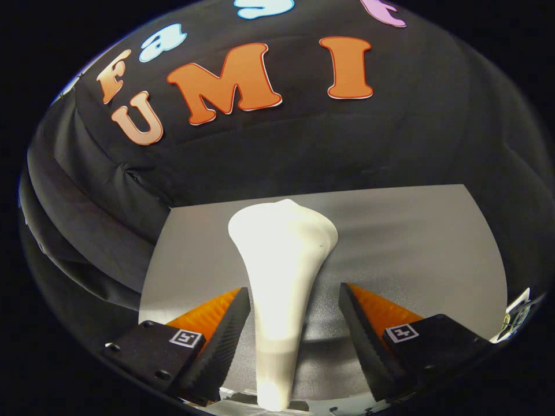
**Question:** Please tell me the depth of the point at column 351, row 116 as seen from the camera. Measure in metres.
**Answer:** Looks like 0.623 metres.

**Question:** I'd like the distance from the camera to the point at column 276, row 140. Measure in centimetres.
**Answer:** 74.5 centimetres.

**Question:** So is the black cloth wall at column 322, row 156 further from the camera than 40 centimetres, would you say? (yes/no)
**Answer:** Yes

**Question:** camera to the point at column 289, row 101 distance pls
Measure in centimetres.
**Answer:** I'd estimate 59.4 centimetres.

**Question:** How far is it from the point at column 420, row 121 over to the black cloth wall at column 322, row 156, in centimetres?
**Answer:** I get 50.2 centimetres.

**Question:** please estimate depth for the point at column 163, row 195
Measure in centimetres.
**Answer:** Depth: 109.4 centimetres.

